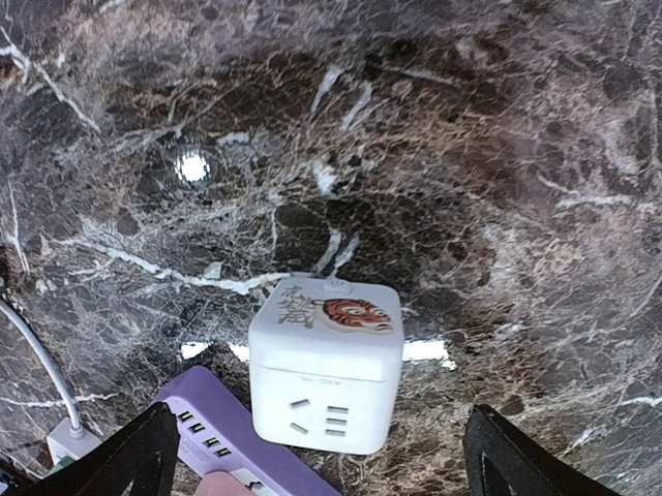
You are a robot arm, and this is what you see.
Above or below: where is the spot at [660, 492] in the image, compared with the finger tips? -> Below.
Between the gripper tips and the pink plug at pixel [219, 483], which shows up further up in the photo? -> The gripper tips.
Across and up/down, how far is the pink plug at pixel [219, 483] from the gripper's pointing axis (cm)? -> 6.2 cm left, 11.6 cm down.
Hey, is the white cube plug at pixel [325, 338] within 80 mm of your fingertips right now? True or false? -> True.
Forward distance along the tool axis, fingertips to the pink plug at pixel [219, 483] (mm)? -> 36 mm.
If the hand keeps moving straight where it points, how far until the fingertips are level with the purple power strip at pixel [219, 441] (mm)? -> 50 mm.
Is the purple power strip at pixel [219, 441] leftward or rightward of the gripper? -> Left.
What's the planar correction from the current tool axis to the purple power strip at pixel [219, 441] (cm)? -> 5.9 cm left, 9.0 cm down.
